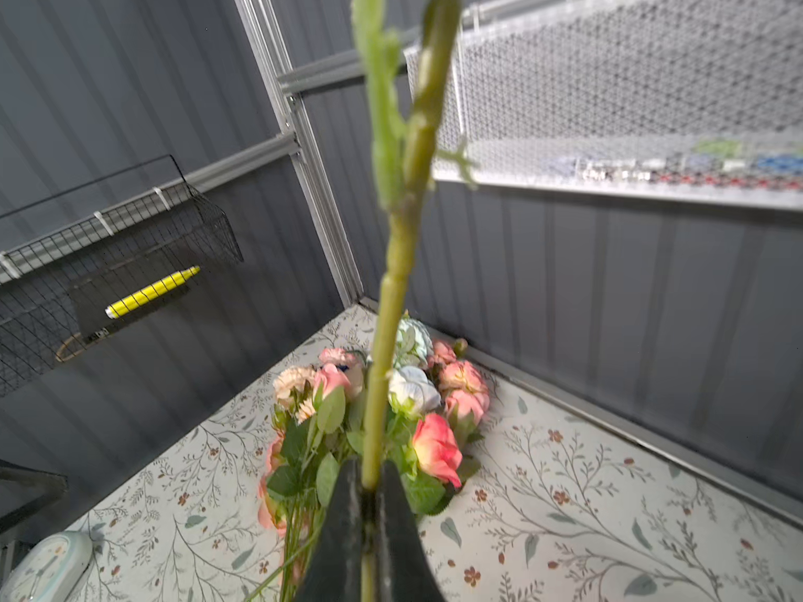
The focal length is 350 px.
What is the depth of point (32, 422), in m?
0.562
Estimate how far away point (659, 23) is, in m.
0.242
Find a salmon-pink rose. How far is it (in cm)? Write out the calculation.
Location: (439, 456)
Edge pixels: (418, 461), (457, 445)
Apparent size = √((457 - 418)² + (461 - 445)²) = 42 px
True size ≈ 4.9 cm
Distance = focal length · true size / apparent size = 350 · 4.9 / 42 = 40.8 cm
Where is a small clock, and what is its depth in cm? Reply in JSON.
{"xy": [44, 579], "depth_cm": 47.7}
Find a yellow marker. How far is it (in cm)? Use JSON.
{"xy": [128, 304], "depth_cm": 46.6}
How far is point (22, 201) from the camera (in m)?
0.494
